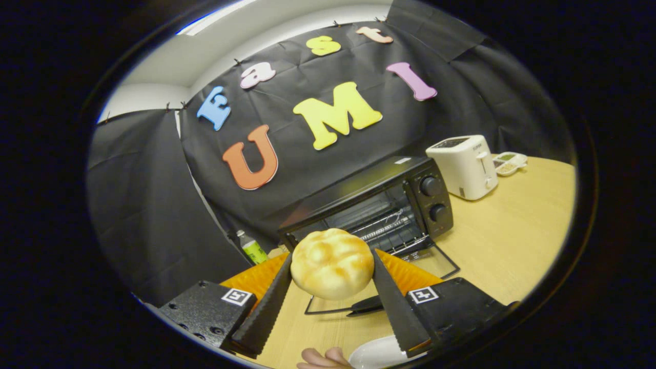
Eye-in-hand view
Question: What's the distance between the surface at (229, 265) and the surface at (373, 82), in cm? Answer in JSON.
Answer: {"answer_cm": 133.4}

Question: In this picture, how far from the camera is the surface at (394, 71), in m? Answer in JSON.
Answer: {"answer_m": 0.600}

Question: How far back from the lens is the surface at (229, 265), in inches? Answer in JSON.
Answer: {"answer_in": 27.8}

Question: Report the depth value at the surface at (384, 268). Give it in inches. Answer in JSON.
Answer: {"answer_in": 4.2}

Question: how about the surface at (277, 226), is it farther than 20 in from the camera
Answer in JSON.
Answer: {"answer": true}

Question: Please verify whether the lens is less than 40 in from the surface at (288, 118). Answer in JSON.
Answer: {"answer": true}

